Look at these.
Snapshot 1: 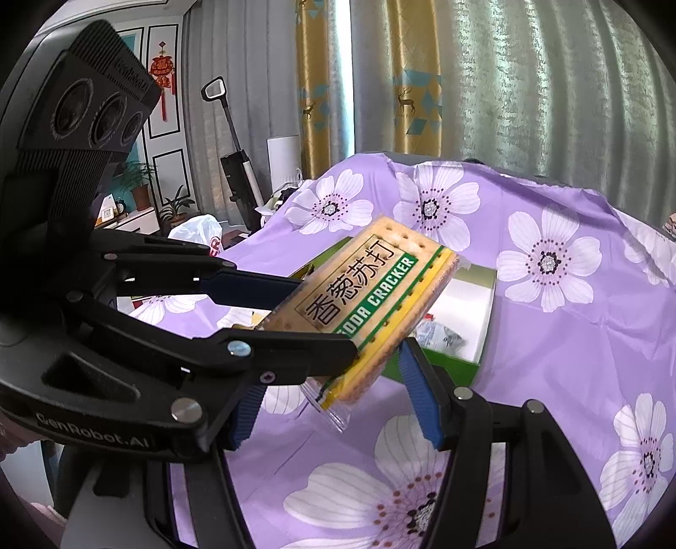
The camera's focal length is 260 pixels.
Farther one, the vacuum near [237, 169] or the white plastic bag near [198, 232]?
the vacuum
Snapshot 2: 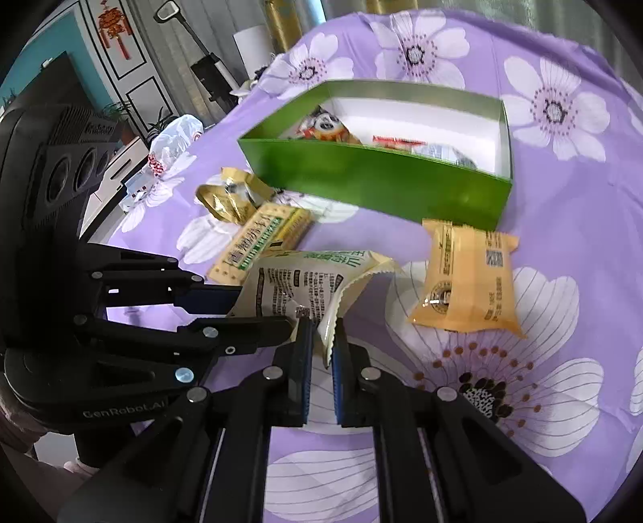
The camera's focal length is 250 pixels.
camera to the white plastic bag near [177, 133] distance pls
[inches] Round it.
roughly 26 in
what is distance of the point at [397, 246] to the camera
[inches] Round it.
roughly 8 in
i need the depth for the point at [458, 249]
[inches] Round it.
roughly 6 in
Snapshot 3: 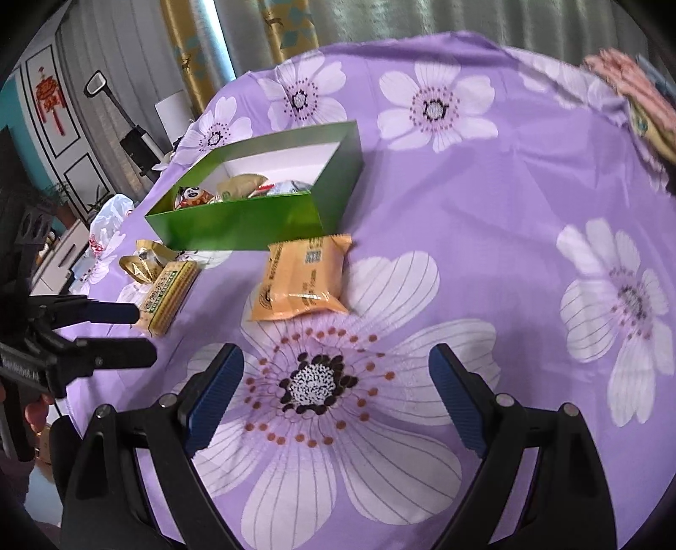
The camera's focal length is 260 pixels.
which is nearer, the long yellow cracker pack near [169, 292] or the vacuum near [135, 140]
the long yellow cracker pack
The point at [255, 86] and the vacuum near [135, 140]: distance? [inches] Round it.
roughly 40 in
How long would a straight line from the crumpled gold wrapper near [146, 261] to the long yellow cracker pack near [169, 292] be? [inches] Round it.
roughly 3 in
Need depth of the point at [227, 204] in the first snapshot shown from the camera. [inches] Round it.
roughly 76 in
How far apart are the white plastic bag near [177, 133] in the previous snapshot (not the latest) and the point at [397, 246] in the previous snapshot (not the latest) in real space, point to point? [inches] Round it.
roughly 33 in
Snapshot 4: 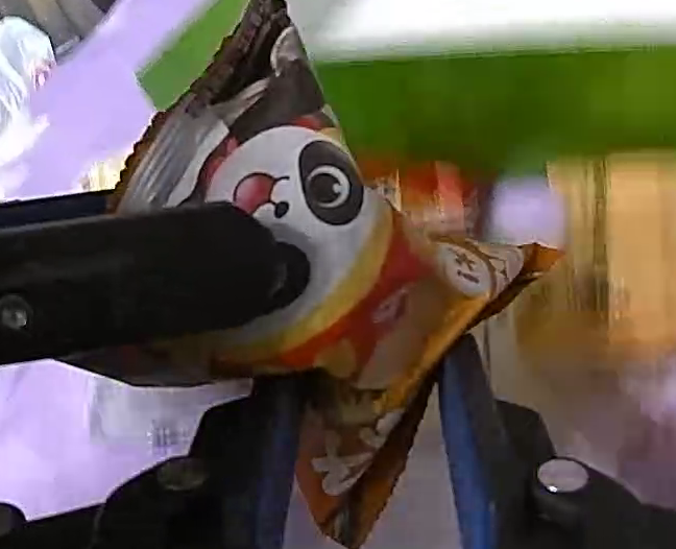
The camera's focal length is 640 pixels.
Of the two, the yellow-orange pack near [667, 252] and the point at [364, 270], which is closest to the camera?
the point at [364, 270]
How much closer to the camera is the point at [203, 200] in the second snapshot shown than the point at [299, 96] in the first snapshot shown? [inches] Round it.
34 in
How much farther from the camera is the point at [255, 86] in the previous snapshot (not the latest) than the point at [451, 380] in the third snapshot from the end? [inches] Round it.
14 in
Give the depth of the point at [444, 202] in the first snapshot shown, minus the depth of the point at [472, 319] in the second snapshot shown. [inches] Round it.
16 in
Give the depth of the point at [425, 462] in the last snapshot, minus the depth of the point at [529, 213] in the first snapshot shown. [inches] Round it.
-9 in
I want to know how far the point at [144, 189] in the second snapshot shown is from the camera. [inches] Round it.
roughly 28 in
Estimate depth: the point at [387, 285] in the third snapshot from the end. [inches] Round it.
roughly 7 in
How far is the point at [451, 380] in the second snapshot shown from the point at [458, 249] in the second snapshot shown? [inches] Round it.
roughly 3 in
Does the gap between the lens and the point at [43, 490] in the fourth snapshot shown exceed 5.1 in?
yes
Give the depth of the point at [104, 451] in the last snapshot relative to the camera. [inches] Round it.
roughly 9 in
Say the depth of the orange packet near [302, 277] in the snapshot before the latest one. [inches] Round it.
roughly 8 in
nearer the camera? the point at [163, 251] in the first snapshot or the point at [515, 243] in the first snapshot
the point at [163, 251] in the first snapshot
